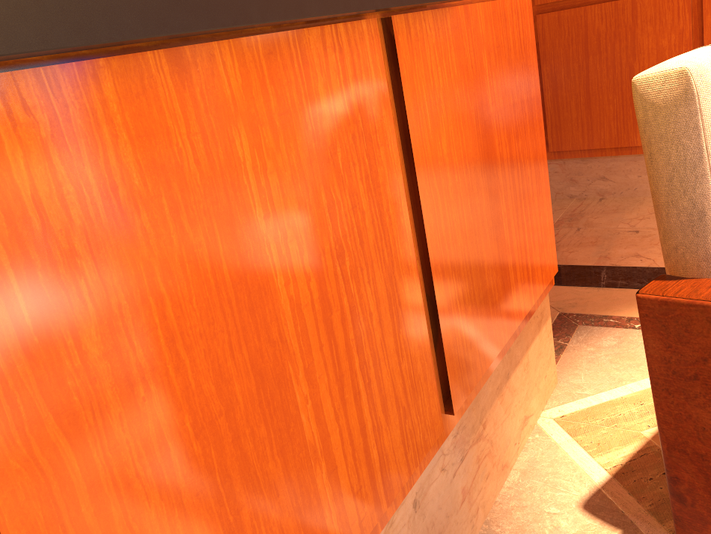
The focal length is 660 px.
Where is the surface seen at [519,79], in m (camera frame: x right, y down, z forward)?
(0.39, -0.45, 1.58)

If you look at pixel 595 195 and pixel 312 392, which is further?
pixel 595 195

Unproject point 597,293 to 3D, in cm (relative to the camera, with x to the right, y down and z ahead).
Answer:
(94, 10, 256)

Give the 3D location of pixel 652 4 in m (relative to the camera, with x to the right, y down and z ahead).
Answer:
(1.46, -1.29, 3.20)

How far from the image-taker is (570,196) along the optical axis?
383 cm

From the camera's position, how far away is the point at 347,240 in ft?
3.18

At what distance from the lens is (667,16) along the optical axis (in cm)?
318

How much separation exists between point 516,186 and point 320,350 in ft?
2.76

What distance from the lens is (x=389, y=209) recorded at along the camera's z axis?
1071 millimetres

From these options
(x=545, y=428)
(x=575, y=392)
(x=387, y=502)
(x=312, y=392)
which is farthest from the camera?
(x=575, y=392)

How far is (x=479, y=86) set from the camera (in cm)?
137

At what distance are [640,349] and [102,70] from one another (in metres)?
1.94

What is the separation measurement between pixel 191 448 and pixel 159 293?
18 centimetres

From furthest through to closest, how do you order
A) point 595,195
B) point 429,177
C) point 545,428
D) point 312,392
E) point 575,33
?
point 595,195
point 575,33
point 545,428
point 429,177
point 312,392

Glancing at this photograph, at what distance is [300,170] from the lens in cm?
87

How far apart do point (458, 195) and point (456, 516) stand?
0.67m

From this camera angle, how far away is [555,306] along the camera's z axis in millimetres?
2526

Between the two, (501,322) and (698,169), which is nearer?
(698,169)

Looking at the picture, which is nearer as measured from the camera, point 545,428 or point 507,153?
point 507,153

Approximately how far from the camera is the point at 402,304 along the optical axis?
111cm

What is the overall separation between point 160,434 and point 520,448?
1270mm

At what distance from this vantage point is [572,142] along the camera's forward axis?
3.65 meters

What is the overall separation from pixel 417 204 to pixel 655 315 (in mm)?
473
